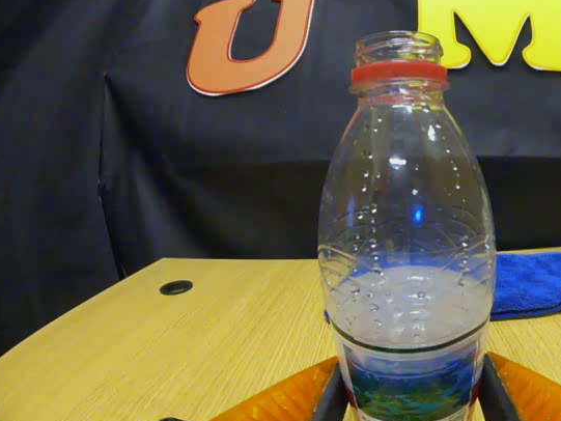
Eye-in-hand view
Looking through the camera, the surface at (516, 114) is about 34.9 cm away.
From the viewpoint of this photo, the surface at (218, 329) is 32.5 cm away.
The surface at (416, 372) lies at a distance from the surface at (251, 201) of about 46.2 cm.
The straight-line distance between the surface at (516, 114) and the surface at (557, 120) is 6.4 cm.
The depth of the surface at (192, 398) is 21.1 cm.
Between the surface at (362, 329) and the surface at (218, 329), the distance is 26.8 cm.
Relative to the camera, the surface at (416, 372) sits at a depth of 8.6 cm.
Of the surface at (251, 201) and the surface at (557, 120), the one in front from the camera's view is the surface at (557, 120).
